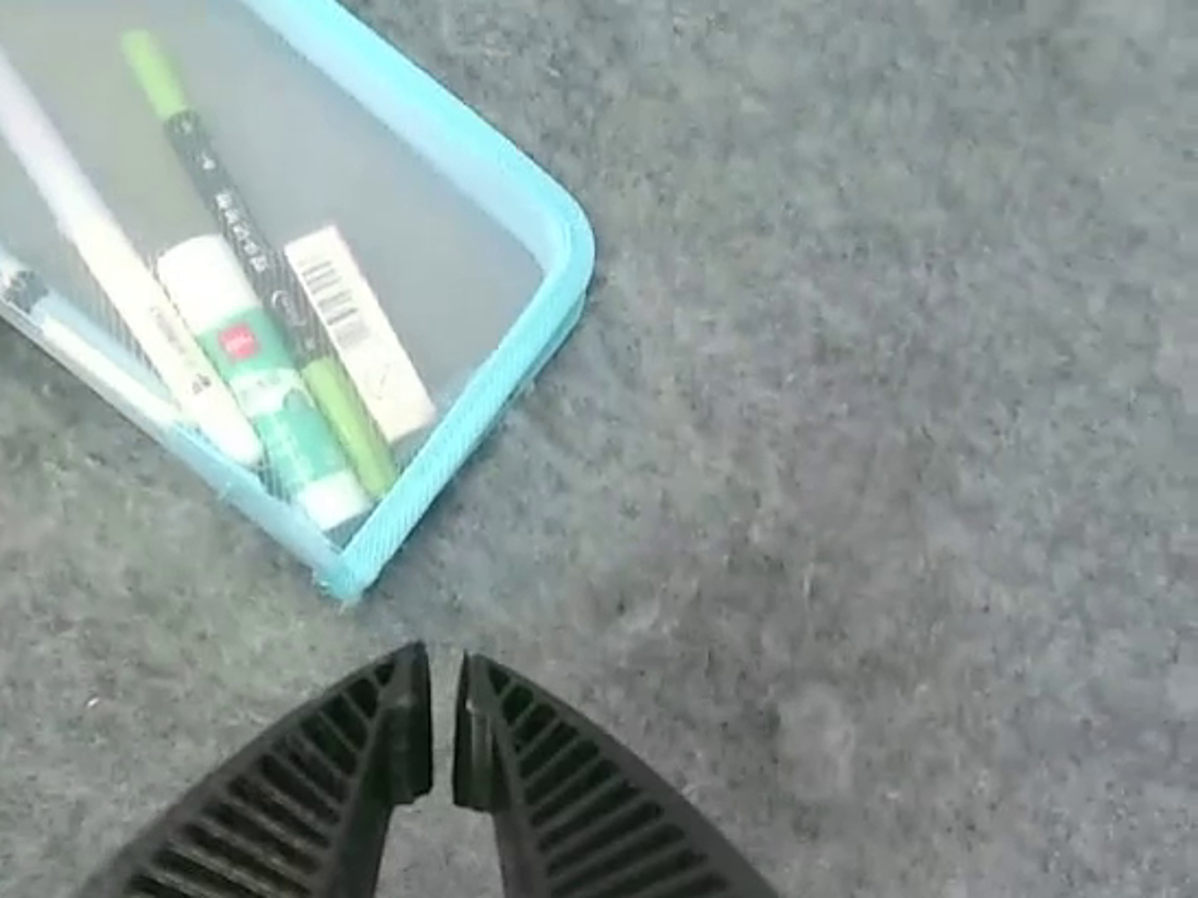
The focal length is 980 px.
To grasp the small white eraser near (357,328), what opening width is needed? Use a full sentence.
The real-world width of the small white eraser near (357,328) is close to 1.7 centimeters.
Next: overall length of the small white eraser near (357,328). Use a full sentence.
The physical length of the small white eraser near (357,328) comes to roughly 6.3 centimeters.
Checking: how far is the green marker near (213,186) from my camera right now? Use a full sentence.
The distance from the camera to the green marker near (213,186) is 27.3 centimeters.
